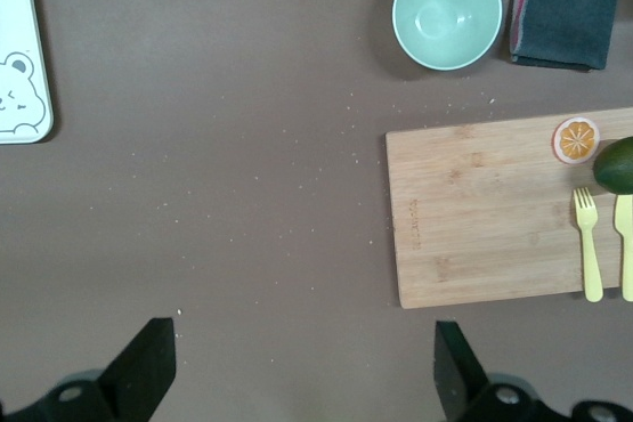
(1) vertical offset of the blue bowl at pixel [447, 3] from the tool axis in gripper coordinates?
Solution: Up by 0.211 meters
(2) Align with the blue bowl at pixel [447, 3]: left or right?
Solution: Right
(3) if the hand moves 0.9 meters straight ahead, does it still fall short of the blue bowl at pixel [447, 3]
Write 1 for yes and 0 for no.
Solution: 0
